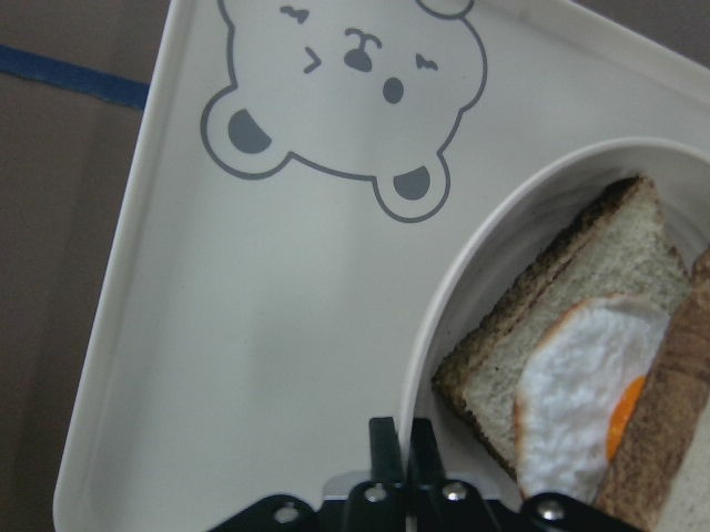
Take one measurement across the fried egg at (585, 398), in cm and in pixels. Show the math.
True size ≈ 3.5 cm
Edge pixels: (523, 372), (629, 416)
Apparent size = √((629 - 523)² + (416 - 372)²) = 115 px
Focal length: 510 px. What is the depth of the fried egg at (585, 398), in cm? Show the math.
Depth = focal length × true size / apparent size = 510 × 3.5 / 115 = 15.5 cm
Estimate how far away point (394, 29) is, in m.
0.21
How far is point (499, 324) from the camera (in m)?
0.17
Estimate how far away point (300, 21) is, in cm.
20.0
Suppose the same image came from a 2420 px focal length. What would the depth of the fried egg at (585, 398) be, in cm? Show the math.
Depth = focal length × true size / apparent size = 2420 × 3.5 / 115 = 73.7 cm
